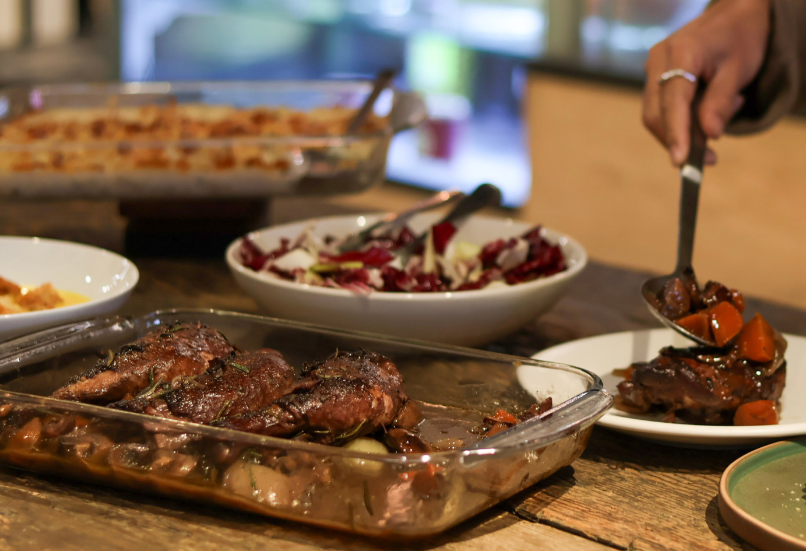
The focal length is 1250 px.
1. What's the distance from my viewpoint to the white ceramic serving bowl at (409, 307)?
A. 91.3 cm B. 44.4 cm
A. 91.3 cm
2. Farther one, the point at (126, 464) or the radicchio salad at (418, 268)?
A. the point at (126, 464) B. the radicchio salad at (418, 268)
B. the radicchio salad at (418, 268)
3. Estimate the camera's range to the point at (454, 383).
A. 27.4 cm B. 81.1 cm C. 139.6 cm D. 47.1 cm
B. 81.1 cm
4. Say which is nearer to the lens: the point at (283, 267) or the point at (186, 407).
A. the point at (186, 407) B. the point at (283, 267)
A. the point at (186, 407)
